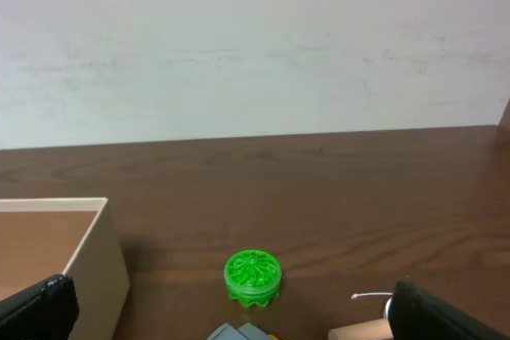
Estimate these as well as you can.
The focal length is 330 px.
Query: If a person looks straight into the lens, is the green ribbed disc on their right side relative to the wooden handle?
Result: yes
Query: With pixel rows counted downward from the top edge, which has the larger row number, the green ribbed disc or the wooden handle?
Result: the wooden handle
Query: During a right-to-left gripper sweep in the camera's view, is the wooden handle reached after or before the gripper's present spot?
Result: before
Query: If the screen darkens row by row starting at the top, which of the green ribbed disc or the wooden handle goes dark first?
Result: the green ribbed disc
